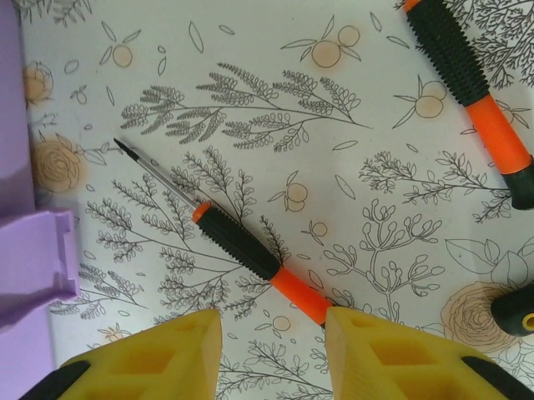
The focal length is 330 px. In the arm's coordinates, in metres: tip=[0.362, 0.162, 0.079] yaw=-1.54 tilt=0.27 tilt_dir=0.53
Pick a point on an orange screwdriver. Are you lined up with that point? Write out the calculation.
Orange screwdriver: pixel (442, 39)
Spot straight below the gripper: (289, 246)
Error right in the image ≈ 0.058 m
Error up in the image ≈ 0.086 m
Image right, in the arm's axes = (cos(yaw), sin(yaw)) = (cos(-1.54), sin(-1.54)) = (0.031, -1.000)
Image up, in the arm's axes = (-sin(yaw), cos(yaw)) = (1.000, 0.031)
Move = error right × image right + error up × image up = 0.058 × (0.031, -1.000) + 0.086 × (1.000, 0.031) = (0.088, -0.055) m
New position = tip + move = (0.362, 0.162) + (0.088, -0.055) = (0.450, 0.107) m
Distance to move = √(0.088² + (-0.055)²) = 0.104 m
Lined up (within 0.02 m)? 0.104 ≥ 0.02, so no
